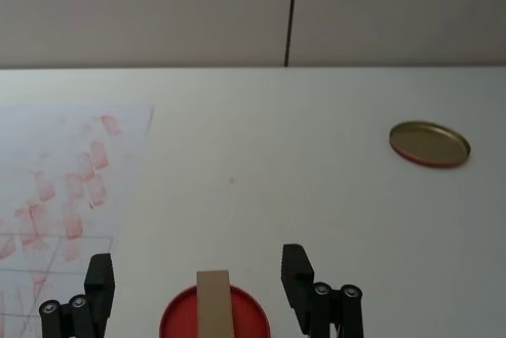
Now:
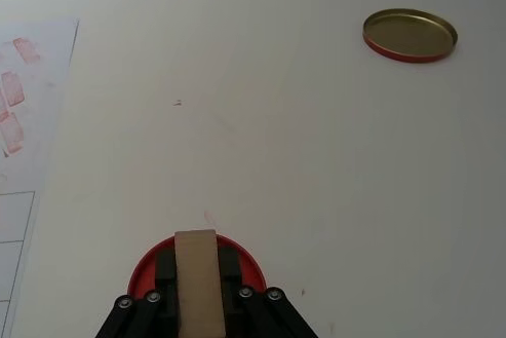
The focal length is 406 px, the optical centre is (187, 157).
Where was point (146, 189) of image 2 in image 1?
[200, 246]
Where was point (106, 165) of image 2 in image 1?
[170, 223]
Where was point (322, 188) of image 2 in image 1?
[345, 261]
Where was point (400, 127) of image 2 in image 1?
[415, 219]
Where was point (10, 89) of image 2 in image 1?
[98, 155]
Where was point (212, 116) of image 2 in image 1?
[258, 194]
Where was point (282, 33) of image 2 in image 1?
[320, 132]
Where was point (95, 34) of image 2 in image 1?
[168, 118]
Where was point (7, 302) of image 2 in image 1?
hidden
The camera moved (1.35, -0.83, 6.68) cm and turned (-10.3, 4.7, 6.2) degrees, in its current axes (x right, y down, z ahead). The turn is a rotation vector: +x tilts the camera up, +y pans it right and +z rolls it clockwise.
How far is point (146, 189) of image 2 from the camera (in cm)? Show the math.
In image 1: (200, 246)
Lens distortion: small
With the camera's turn undone = (200, 246) rotated by (10.3, -4.7, -6.2) degrees = (172, 172)
Disparity in x = 172 − 146 = 26 px
Pixels from centre = 172 − 187 = -15 px
Depth = (focal length × move right − pixels from centre × move ahead) ÷ disparity = (406 × 1.35 − (-15) × 6.68) ÷ 26 = (548.1 − (-100.2)) ÷ 26 = 648.3 ÷ 26 = 24.9 cm
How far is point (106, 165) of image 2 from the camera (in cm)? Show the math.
In image 1: (170, 223)
Lens distortion: small
With the camera's turn undone = (170, 223) rotated by (10.3, -4.7, -6.2) degrees = (140, 153)
Disparity in x = 140 − 106 = 34 px
Pixels from centre = 140 − 187 = -47 px
Depth = (focal length × move right − pixels from centre × move ahead) ÷ disparity = (406 × 1.35 − (-47) × 6.68) ÷ 34 = (548.1 − (-313.96)) ÷ 34 = 862.06 ÷ 34 = 25.4 cm
